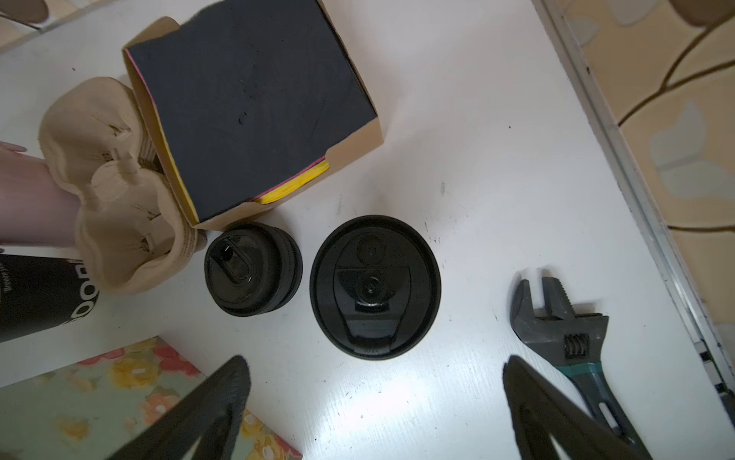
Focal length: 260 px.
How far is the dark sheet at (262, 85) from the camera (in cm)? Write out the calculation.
True span ~ 20.1 cm
Opposite edges: (165, 136), (340, 46)
Apparent span = sqrt((340 - 165)**2 + (136 - 46)**2) = 197 px
Depth = focal length * true span / apparent span = 260 * 20.1 / 197 = 26.5 cm
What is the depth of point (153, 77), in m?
0.276
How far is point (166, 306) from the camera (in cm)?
30.2
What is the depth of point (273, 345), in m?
0.285
